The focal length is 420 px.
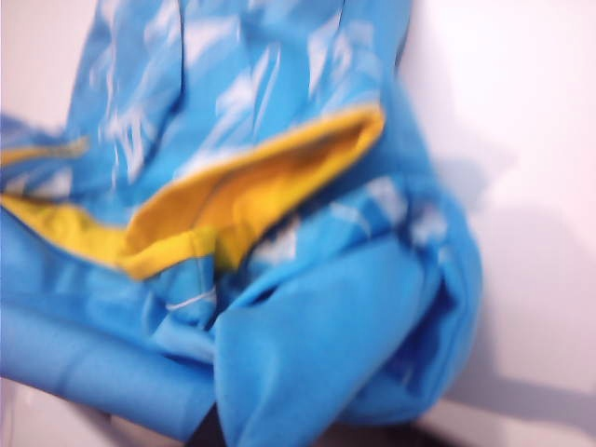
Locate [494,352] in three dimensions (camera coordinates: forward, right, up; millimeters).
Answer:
(191, 85, -58)

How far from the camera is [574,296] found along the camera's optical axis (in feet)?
0.581

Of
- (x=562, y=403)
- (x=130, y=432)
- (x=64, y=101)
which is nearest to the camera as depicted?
(x=562, y=403)

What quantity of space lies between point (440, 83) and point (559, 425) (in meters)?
0.165

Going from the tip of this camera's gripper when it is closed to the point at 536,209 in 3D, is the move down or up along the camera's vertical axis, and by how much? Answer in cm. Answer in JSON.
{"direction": "up", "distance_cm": 4.3}

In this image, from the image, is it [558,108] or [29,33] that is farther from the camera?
[29,33]

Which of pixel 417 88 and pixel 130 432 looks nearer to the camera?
pixel 417 88

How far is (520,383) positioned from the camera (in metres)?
0.184

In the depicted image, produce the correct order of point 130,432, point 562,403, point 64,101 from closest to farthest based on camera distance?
point 562,403, point 130,432, point 64,101

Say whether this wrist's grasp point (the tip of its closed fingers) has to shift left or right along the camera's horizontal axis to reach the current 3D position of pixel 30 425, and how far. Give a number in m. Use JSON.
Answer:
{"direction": "left", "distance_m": 0.249}

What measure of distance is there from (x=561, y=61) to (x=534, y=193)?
6.0 centimetres

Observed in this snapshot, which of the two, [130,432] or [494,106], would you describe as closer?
[494,106]

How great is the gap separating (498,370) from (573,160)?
97 millimetres

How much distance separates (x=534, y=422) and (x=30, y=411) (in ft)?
1.413

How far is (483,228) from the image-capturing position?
199 millimetres

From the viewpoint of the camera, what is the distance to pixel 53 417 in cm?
37.8

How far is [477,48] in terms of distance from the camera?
210 millimetres

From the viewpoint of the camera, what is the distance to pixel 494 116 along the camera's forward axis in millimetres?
203

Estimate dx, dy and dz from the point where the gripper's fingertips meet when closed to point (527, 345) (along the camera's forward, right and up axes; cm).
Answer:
(8.8, 10.6, -1.6)

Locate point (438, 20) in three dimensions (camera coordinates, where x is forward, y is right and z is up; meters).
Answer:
(0.223, 0.070, 0.106)

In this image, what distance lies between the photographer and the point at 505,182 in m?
0.197

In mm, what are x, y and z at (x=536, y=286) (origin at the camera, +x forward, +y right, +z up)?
(185, 101, -28)

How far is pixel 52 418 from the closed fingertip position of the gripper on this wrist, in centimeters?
38.2

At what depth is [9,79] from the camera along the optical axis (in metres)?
0.513

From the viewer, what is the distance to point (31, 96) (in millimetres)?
474

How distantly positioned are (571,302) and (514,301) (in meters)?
0.021

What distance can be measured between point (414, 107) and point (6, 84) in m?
0.521
